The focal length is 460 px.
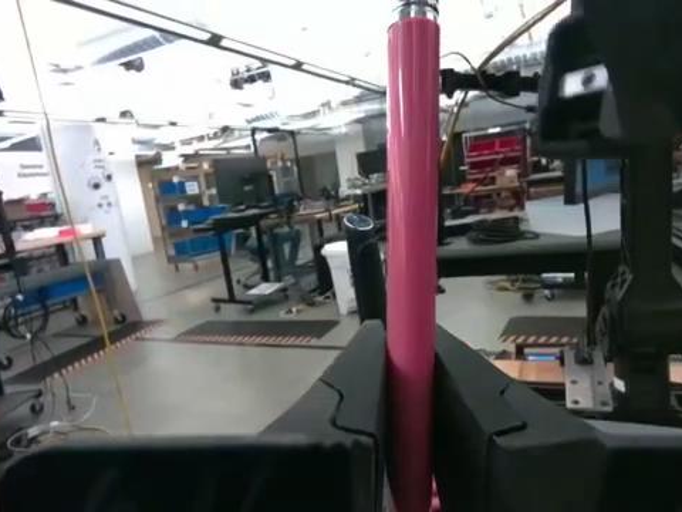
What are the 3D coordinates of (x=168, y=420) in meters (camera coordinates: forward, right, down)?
(2.497, -0.927, 0.884)

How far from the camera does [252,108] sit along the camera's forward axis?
5551 millimetres

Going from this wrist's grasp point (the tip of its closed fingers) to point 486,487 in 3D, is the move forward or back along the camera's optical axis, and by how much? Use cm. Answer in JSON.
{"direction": "back", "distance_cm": 4.4}

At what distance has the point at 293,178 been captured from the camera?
18.410ft

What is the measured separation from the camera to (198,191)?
555.2 centimetres

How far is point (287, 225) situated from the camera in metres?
4.41

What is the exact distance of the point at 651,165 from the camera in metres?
0.45

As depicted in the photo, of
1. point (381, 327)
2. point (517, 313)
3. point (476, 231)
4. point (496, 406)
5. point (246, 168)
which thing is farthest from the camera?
point (246, 168)

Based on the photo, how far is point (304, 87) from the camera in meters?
5.60

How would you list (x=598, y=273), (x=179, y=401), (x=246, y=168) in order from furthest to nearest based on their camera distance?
(x=246, y=168) → (x=179, y=401) → (x=598, y=273)

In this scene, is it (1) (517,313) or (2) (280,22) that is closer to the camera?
(1) (517,313)

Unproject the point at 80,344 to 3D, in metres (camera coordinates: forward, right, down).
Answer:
(3.868, -2.155, 0.736)

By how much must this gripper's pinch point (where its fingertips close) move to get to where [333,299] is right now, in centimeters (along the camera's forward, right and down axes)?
(417.5, -8.4, 38.3)

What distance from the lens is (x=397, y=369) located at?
0.280 ft

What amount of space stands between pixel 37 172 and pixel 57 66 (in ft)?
3.54

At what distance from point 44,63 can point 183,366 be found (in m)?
3.41

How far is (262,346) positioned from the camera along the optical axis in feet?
11.03

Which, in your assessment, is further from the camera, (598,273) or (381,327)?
(598,273)

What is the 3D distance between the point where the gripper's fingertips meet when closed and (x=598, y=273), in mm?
841

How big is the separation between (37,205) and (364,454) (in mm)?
5316

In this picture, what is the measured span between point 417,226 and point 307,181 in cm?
561.9

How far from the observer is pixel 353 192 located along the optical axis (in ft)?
17.79

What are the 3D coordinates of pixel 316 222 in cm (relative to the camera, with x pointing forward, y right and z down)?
(448.8, -23.7, -32.3)

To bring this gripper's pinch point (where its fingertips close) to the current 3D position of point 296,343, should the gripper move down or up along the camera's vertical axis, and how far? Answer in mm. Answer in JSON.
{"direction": "down", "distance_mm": 610}

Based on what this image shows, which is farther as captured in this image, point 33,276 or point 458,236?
point 33,276

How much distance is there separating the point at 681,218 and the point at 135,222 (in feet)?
17.29

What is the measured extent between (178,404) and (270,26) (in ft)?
11.23
